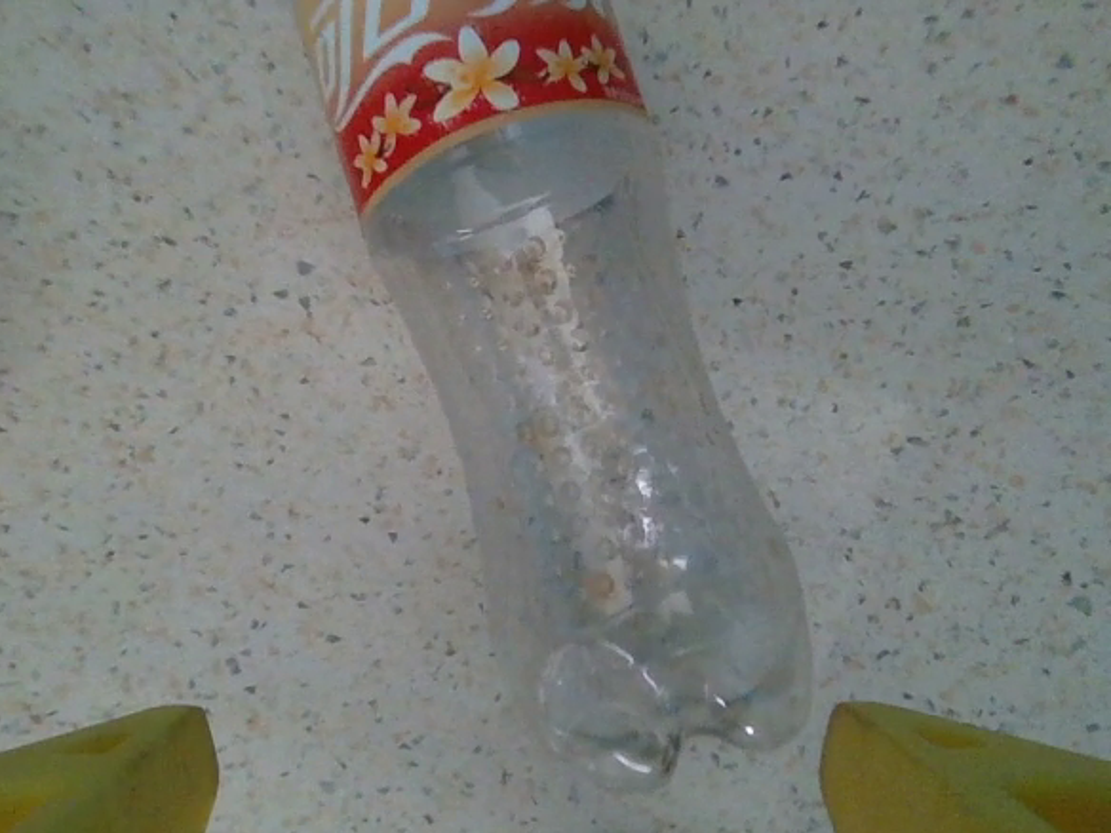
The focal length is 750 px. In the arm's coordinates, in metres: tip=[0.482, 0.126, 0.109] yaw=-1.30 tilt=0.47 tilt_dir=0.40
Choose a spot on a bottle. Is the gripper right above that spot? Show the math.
Bottle: pixel (499, 147)
Where the gripper would land: (539, 605)
Gap right in the image: about -0.004 m
Gap up in the image: about 0.088 m
Image right, in the arm's axes = (cos(yaw), sin(yaw)) = (cos(-1.30), sin(-1.30)) = (0.267, -0.964)
Image up, in the arm's axes = (-sin(yaw), cos(yaw)) = (0.964, 0.267)
Move = gap right * image right + gap up * image up = -0.004 * (0.267, -0.964) + 0.088 * (0.964, 0.267) = (0.084, 0.027) m
New position = tip + move = (0.482, 0.126) + (0.084, 0.027) = (0.566, 0.153) m
Distance to move = sqrt(0.084^2 + 0.027^2) = 0.088 m
Lined up (within 0.02 m)? 0.088 >= 0.02, so no
